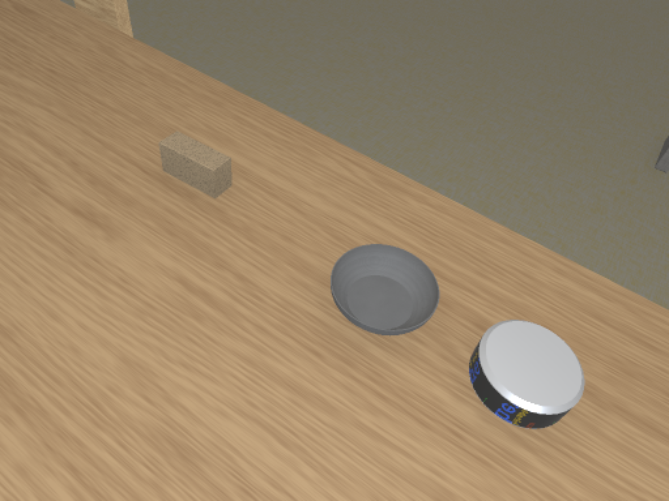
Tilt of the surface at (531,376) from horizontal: 0 deg
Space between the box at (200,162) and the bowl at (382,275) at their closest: 15.9 cm
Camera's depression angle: 47 deg
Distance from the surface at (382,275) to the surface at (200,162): 21.6 cm
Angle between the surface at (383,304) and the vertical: 90 deg
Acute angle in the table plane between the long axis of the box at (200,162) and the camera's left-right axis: 31 deg
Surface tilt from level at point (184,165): 89 deg
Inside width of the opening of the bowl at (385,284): 9.6 cm
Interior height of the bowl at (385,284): 2.5 cm
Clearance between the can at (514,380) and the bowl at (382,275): 4.4 cm
